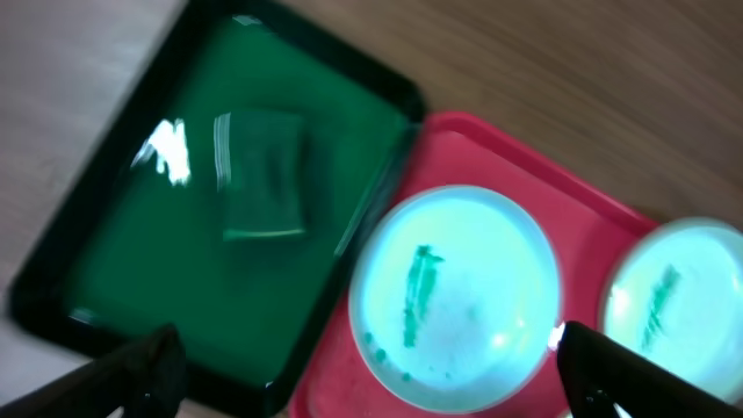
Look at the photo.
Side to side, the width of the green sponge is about 6 centimeters.
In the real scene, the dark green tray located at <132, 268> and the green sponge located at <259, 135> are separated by 13 centimeters, point to point.
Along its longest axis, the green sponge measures 9 centimeters.
